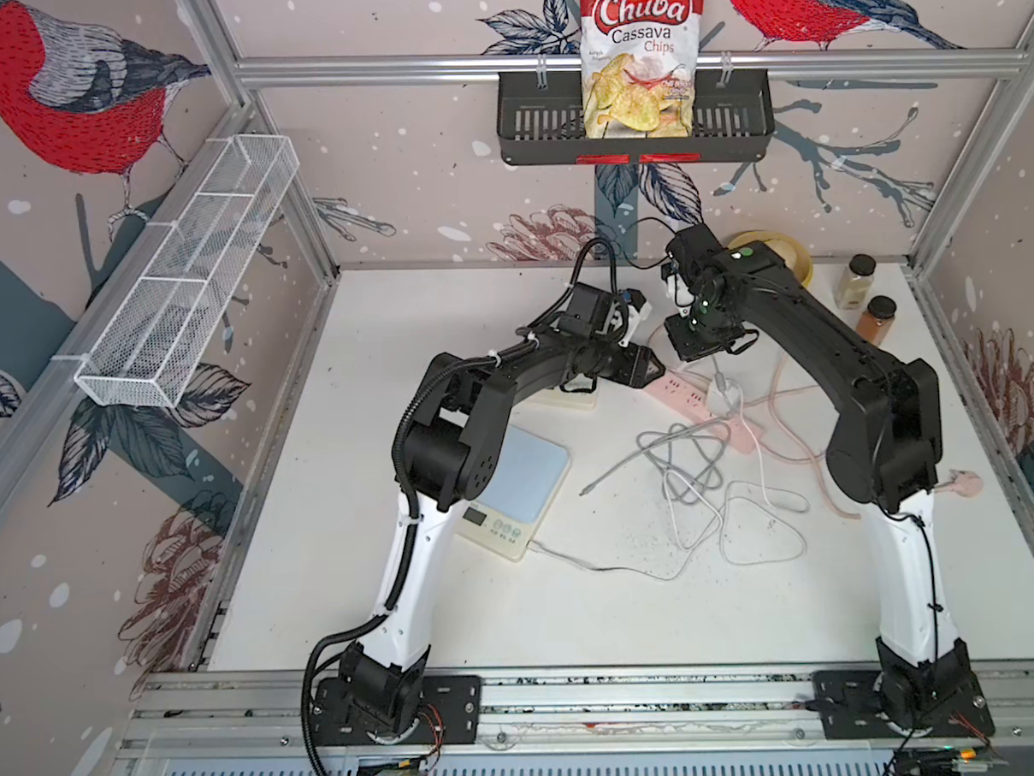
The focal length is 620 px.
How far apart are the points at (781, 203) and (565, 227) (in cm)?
42.1
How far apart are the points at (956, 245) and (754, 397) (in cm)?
52.8
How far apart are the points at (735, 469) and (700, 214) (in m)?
0.516
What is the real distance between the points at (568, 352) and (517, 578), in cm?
33.0
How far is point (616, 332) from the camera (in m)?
0.939
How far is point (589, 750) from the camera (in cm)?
72.3
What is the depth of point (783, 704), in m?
0.760
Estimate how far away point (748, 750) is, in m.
0.727
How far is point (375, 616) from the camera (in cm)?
64.5
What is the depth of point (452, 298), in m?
1.202
